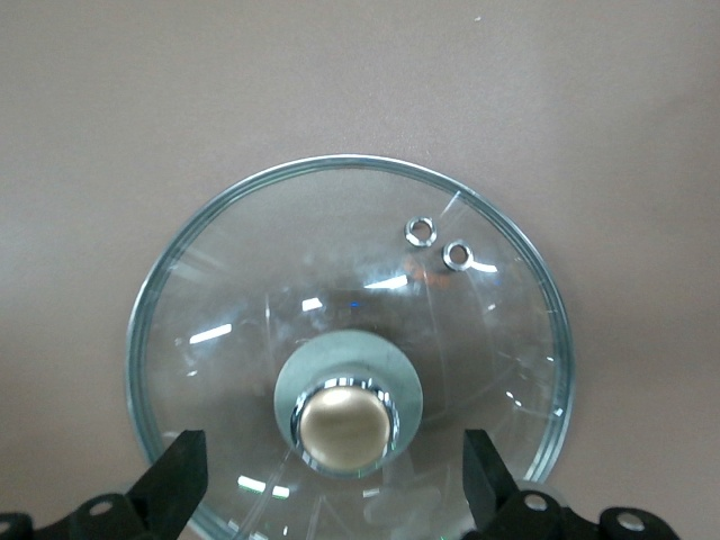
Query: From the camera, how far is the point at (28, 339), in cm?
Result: Approximately 24.0 centimeters
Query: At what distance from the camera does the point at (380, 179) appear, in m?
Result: Approximately 0.229 meters
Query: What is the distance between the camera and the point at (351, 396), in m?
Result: Approximately 0.182 meters
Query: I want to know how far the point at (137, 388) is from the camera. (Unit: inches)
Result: Approximately 9.4 inches
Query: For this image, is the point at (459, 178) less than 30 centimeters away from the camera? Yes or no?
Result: Yes
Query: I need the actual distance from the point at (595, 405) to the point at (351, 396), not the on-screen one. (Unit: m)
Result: Approximately 0.150 meters
